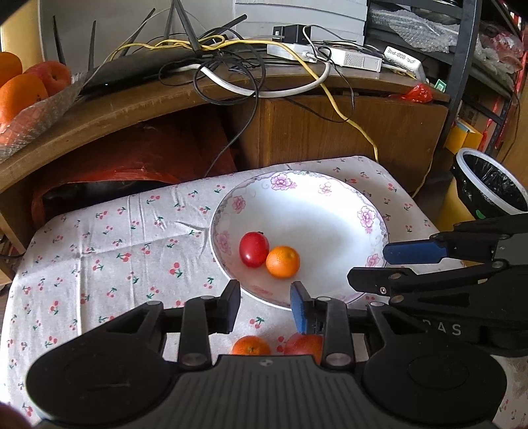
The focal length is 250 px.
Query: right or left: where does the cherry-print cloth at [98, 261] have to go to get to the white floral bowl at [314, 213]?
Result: right
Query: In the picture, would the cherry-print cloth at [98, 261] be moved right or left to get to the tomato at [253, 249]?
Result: right
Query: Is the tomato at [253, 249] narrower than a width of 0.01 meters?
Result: no
